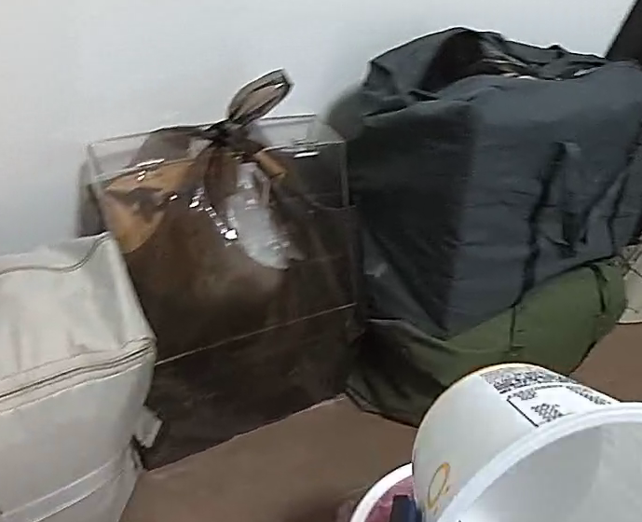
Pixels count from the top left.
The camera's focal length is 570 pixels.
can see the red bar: No
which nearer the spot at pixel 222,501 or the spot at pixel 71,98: spot at pixel 71,98
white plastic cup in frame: Yes
